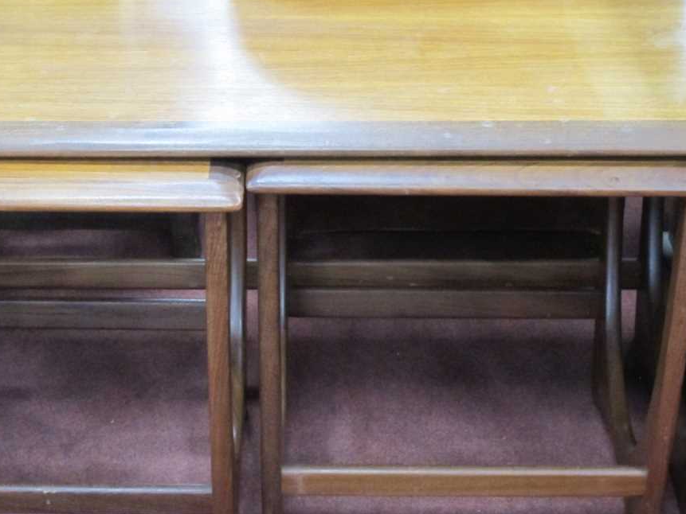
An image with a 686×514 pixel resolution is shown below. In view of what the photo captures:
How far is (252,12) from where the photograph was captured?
5.50 feet

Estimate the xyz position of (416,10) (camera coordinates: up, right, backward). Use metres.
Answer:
(0.29, 0.09, -1.68)

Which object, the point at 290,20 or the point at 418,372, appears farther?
the point at 418,372

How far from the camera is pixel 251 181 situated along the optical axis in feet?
4.66

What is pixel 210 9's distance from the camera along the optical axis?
168cm

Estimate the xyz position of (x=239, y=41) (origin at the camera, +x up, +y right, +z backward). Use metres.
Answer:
(0.25, -0.12, -1.61)

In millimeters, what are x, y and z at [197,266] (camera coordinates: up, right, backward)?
(-13, -209, -2019)

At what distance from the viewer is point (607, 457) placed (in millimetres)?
1945

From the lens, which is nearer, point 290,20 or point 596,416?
point 290,20

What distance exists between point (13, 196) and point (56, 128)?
89mm

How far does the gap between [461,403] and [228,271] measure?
652mm

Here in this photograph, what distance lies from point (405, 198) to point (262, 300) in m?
0.58

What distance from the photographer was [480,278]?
202 cm

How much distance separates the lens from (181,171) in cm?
142

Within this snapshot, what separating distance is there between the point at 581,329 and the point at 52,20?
0.98m

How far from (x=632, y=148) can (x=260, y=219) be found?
398 millimetres

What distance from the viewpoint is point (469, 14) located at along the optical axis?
167 cm

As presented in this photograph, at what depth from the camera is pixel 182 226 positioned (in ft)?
7.36

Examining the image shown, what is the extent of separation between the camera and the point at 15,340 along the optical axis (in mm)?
2165

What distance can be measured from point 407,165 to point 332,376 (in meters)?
0.72

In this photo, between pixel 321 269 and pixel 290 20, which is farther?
pixel 321 269
